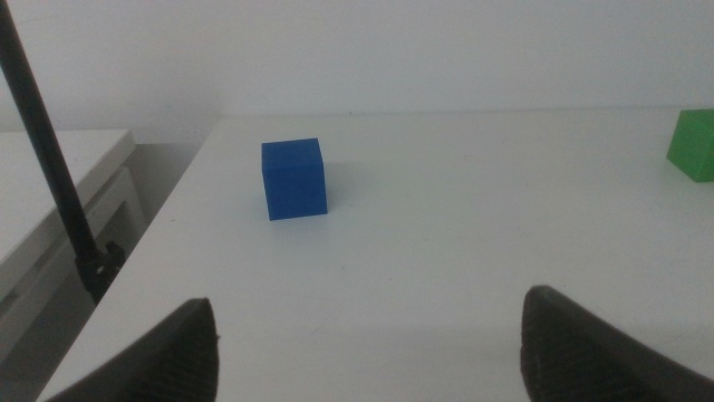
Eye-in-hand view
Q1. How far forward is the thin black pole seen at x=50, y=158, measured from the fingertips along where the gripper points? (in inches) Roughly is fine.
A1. About 13 inches.

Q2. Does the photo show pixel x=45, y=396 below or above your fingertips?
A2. Below.

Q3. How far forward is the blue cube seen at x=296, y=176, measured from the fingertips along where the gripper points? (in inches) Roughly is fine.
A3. About 12 inches.

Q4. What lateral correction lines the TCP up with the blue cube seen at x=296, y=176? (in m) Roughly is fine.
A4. 0.05 meters left.

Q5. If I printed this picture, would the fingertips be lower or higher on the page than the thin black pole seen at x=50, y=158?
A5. Lower.

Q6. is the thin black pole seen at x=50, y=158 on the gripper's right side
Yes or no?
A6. No.

